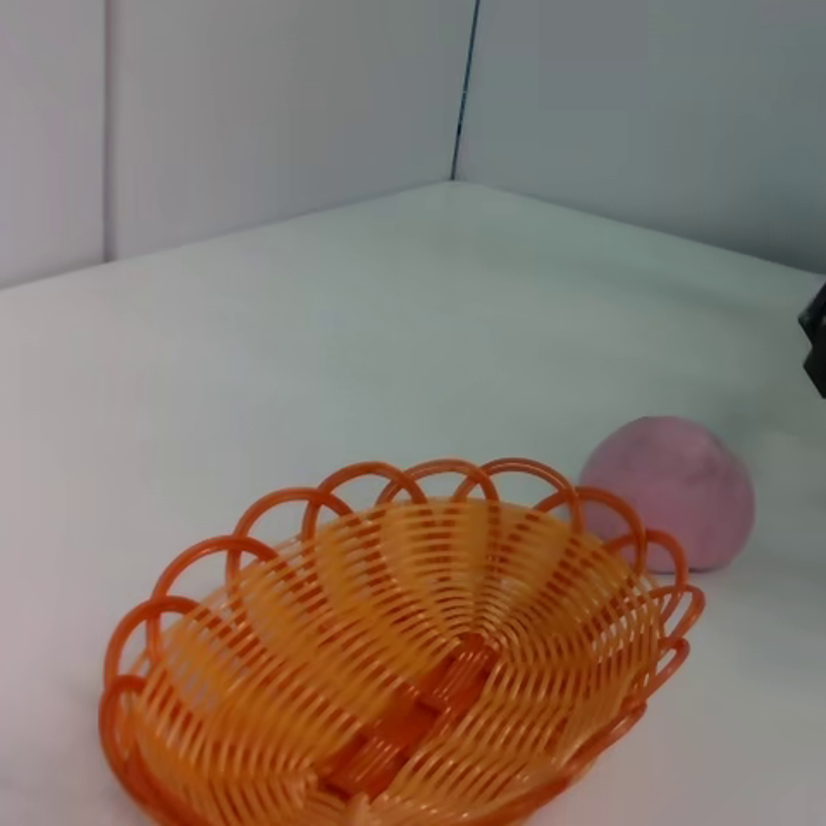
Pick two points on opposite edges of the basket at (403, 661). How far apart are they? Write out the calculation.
Physical size ≈ 13.8 cm
Opposite edges: (109, 642), (687, 642)
Apparent size = 687 − 109 = 578 px
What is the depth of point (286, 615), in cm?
28.4
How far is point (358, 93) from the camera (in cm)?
70.0
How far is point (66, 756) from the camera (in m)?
0.253
